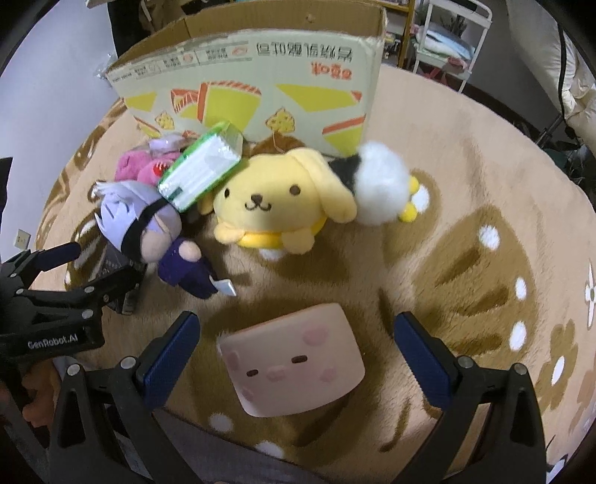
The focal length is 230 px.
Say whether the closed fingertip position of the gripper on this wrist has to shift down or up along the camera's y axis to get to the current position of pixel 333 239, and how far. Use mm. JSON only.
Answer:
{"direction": "up", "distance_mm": 42}

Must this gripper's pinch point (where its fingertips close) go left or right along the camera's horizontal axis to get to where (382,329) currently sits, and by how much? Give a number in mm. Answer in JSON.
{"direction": "right", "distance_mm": 59}

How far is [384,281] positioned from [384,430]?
11.9cm

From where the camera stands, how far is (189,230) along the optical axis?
178 mm

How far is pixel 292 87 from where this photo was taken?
4.92 inches

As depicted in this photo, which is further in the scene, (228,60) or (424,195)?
(424,195)

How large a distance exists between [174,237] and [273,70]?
0.125m

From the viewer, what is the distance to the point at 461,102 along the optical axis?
0.214m

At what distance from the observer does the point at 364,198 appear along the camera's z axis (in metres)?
0.139

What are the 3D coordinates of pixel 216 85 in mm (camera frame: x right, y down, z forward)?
(-60, -120, 132)

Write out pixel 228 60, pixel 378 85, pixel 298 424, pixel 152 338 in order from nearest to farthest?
1. pixel 228 60
2. pixel 298 424
3. pixel 152 338
4. pixel 378 85

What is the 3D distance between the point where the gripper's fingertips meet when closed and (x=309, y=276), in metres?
0.038

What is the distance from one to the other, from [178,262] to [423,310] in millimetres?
173

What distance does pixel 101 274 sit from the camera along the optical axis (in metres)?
0.155

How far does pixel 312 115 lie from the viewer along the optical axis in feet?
0.481

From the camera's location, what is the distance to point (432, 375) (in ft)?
0.210

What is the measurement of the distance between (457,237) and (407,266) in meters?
0.057

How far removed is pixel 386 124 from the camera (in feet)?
0.655

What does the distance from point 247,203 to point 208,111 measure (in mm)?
103

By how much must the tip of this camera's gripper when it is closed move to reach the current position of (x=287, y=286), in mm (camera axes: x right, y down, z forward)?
(-8, -8, 33)

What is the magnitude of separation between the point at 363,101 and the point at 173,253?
156mm

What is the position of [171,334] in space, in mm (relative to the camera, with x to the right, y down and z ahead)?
(-52, 36, 80)

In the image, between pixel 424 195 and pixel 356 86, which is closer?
pixel 356 86

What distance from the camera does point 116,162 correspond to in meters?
0.215

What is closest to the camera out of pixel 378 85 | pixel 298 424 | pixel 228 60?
pixel 228 60

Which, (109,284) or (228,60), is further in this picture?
(109,284)

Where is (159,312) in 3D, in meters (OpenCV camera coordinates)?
(-0.117, 0.055, 0.164)
